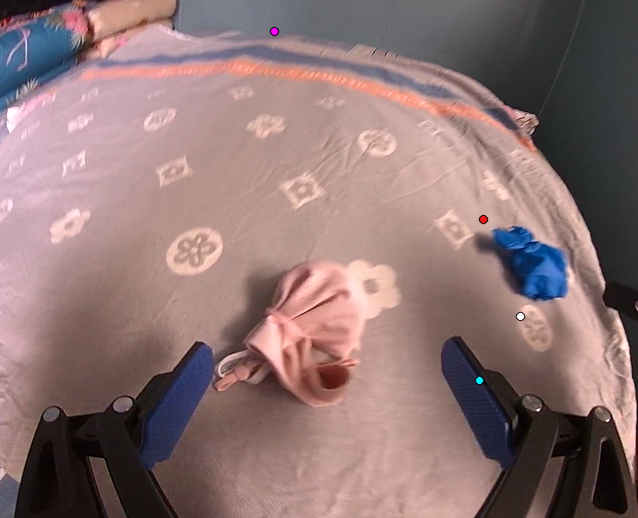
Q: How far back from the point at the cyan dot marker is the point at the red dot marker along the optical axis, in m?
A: 0.200
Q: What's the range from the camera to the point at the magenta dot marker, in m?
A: 1.178
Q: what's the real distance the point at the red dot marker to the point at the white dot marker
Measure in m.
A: 0.115
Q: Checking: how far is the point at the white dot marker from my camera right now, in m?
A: 0.208
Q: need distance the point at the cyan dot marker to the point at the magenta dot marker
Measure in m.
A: 1.683
